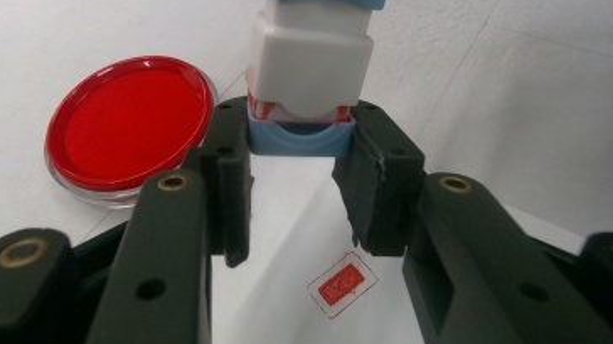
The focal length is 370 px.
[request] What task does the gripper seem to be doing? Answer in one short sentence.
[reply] It seems to be stamping a mark onto paper with red ink.
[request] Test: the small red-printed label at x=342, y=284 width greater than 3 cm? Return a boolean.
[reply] false
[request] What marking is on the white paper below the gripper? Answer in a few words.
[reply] A red rectangle inside a thin red outline
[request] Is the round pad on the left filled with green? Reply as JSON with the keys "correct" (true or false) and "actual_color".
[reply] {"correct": false, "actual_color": "red"}
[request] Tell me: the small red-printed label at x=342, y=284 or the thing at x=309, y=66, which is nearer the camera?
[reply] It's the thing at x=309, y=66.
